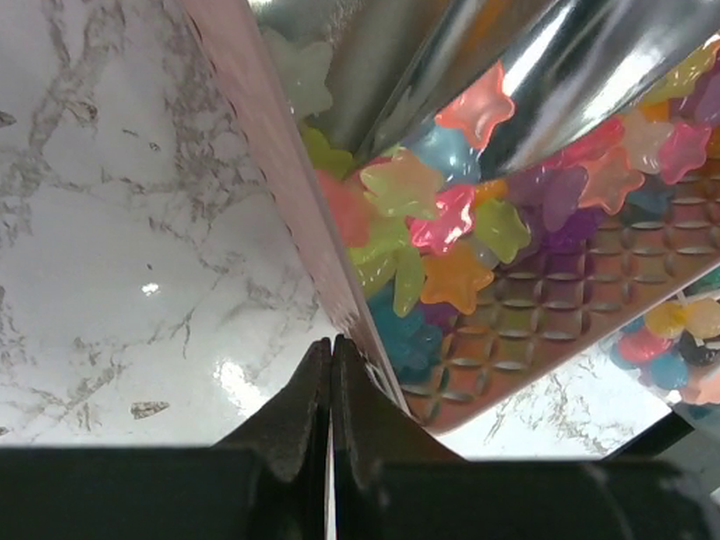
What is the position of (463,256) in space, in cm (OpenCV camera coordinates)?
(3.1, -0.4, 16.6)

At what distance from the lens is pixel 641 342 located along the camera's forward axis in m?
0.23

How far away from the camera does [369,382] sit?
4.26 inches

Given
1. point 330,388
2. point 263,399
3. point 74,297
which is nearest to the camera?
point 330,388

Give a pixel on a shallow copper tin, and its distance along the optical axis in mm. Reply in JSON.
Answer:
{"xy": [610, 302], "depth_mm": 167}

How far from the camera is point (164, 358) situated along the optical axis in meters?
0.15

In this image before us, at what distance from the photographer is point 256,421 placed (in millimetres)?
88

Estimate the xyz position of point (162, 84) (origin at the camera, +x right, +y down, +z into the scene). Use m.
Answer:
(-0.043, -0.041, 0.120)

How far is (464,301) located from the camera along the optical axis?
0.544ft

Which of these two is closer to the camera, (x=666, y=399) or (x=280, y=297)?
(x=280, y=297)

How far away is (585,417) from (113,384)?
9.30 inches

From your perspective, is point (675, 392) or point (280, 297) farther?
point (675, 392)

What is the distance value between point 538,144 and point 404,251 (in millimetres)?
45

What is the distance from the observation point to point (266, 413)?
0.09 meters

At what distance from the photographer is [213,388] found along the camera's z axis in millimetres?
168

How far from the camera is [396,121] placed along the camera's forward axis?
13.4cm

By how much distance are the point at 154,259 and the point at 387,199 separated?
6.3 centimetres

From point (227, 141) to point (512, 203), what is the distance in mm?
89
